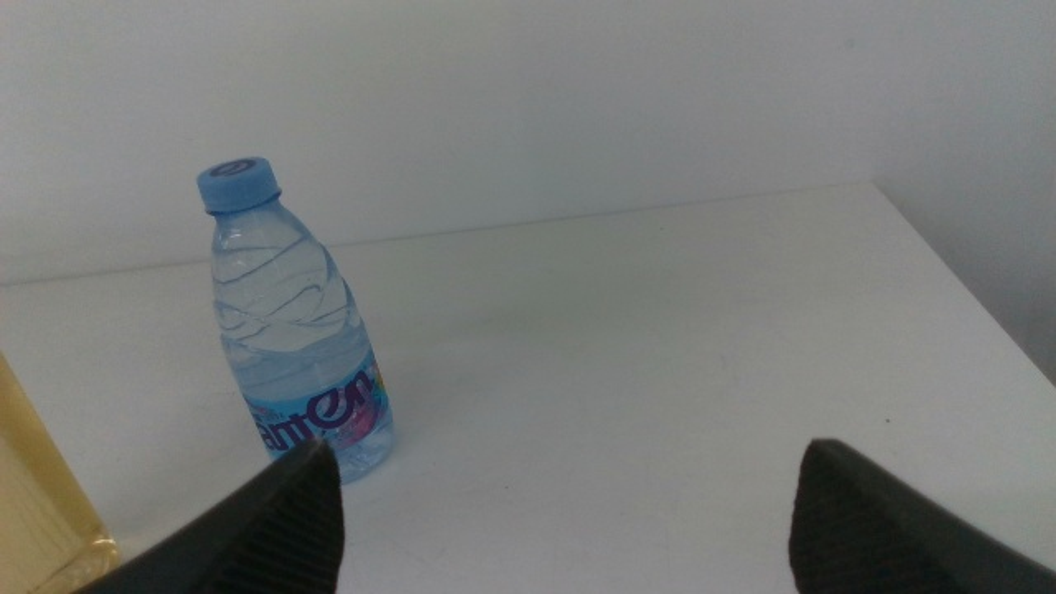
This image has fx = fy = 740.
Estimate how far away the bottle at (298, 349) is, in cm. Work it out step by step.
True size ≈ 16.5 cm
Edges: (226, 163), (349, 480)
Apparent size = √((349 − 226)² + (480 − 163)²) = 340 px
Distance = focal length × true size ÷ apparent size = 740 × 16.5 ÷ 340 = 35.9 cm
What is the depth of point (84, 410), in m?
0.487
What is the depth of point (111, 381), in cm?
51.3
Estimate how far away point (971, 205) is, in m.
0.615
